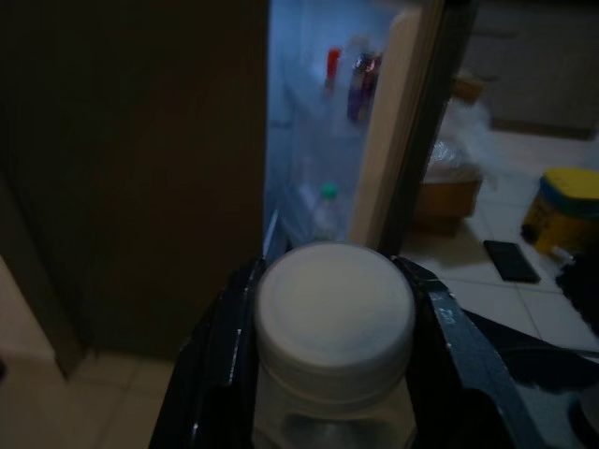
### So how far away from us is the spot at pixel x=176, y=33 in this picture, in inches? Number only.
18.7

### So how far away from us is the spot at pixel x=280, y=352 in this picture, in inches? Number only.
3.0

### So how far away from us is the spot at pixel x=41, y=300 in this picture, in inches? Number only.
32.0

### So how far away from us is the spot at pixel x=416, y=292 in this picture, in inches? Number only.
3.5

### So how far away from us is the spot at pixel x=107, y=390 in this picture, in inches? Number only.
35.3

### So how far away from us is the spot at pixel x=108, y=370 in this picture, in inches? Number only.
36.6

